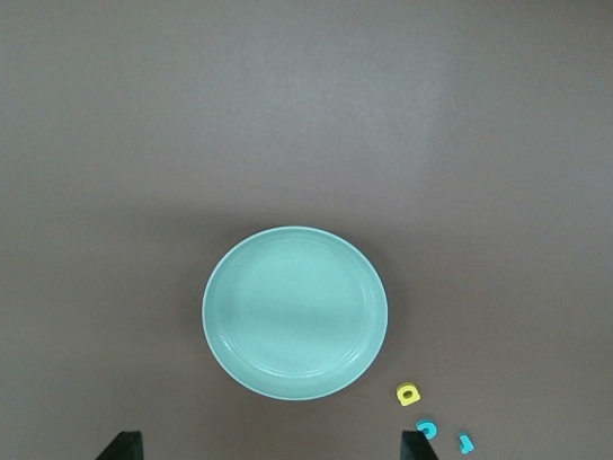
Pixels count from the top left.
Input: Compute the distance between the fingertips and the green plate @ column 293, row 315. Use metres. No need to be exact. Answer in a sentence.
Output: The distance from the fingertips to the green plate @ column 293, row 315 is 0.33 m.
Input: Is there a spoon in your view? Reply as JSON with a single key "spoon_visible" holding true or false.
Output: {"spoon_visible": false}
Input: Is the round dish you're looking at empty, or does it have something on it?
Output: The dish is empty.
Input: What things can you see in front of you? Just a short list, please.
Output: A plate and three small colourful pieces
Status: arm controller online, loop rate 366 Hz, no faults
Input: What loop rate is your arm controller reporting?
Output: The arm controller reports a loop rate of 366 Hz.
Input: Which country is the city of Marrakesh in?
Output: Morocco
